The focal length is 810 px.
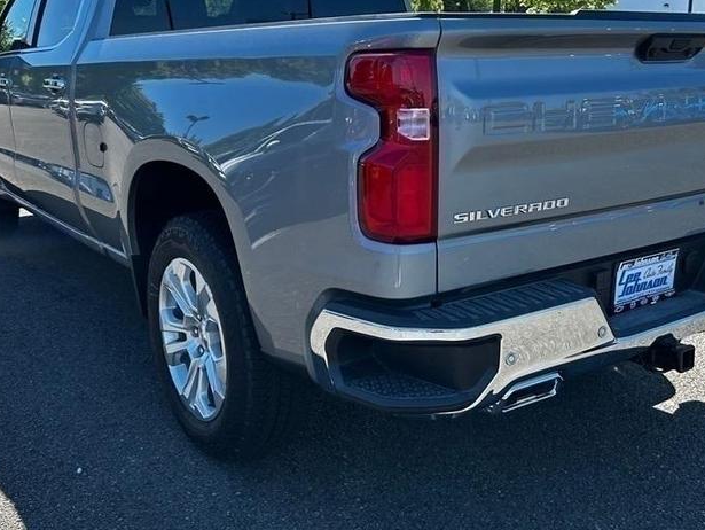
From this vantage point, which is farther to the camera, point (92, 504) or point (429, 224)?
point (92, 504)

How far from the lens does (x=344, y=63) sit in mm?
2187

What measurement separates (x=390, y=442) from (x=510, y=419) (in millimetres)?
536

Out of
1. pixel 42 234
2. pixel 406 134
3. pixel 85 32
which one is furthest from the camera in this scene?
pixel 42 234

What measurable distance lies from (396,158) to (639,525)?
1.48 meters

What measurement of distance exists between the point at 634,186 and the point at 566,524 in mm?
1123

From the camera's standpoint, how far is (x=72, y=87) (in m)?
3.80

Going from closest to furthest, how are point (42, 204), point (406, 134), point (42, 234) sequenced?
point (406, 134) < point (42, 204) < point (42, 234)

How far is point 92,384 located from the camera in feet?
12.5

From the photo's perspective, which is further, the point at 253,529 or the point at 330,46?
the point at 253,529

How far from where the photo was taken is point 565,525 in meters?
2.67

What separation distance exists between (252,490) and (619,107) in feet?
5.87

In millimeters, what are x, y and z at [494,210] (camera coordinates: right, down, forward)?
(402, -154, 2280)

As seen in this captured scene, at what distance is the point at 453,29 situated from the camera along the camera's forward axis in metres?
2.09

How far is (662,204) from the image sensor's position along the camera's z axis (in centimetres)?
273

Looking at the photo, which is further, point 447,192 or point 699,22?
point 699,22

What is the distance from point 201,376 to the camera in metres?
3.13

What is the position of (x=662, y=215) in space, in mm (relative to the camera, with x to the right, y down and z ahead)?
(1058, -170, 2733)

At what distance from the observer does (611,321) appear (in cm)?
263

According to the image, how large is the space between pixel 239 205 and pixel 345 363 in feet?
2.05

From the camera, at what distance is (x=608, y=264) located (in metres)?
2.62

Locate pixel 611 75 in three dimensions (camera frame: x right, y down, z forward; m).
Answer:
(0.80, -0.58, 2.45)

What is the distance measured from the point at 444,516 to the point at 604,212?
3.71 feet
